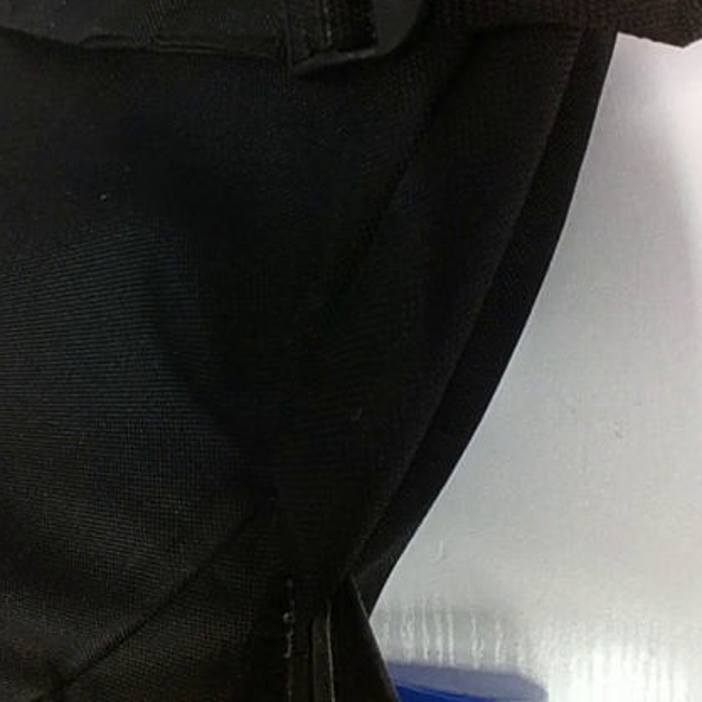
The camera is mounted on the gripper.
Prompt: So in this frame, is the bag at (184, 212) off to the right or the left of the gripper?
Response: left

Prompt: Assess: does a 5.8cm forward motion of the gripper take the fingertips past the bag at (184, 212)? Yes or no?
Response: no

